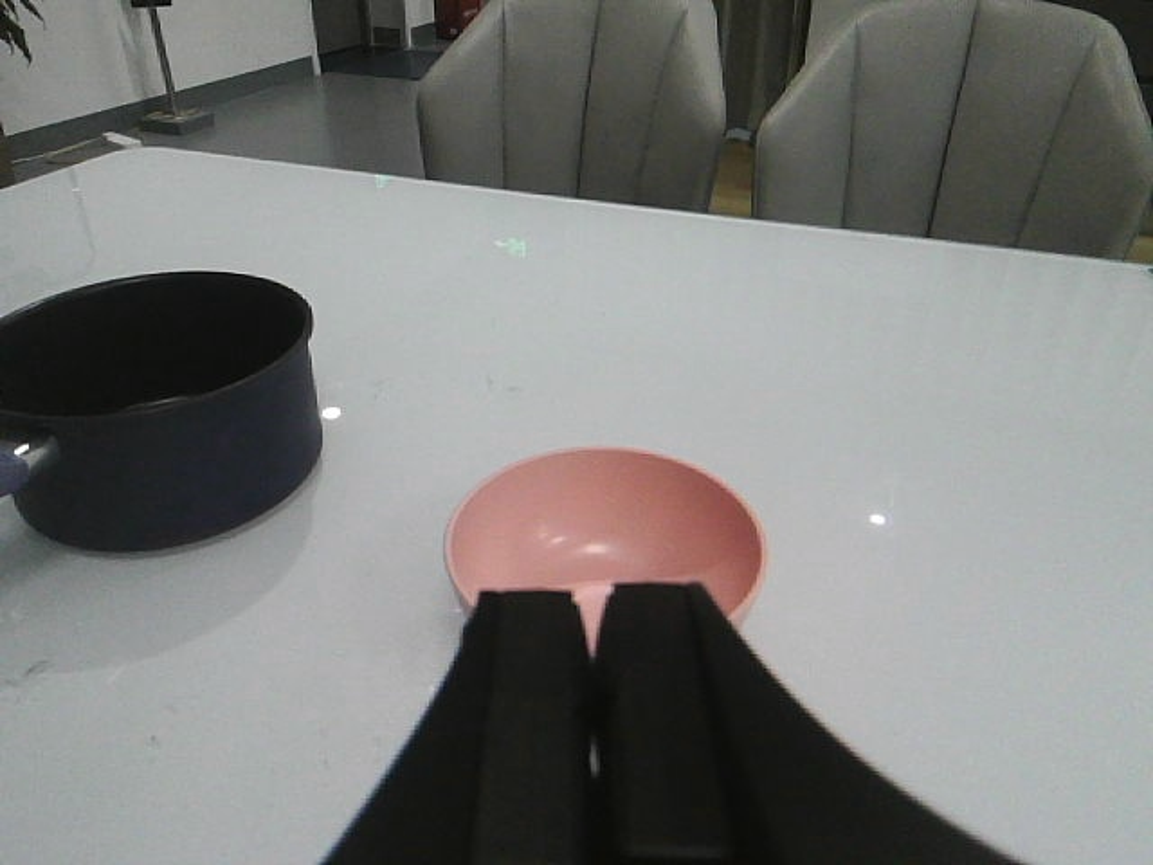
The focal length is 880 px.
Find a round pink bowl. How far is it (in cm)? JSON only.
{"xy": [582, 521], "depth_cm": 42.3}
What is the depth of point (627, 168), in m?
1.357
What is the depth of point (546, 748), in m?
0.087
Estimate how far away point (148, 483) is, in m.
0.421
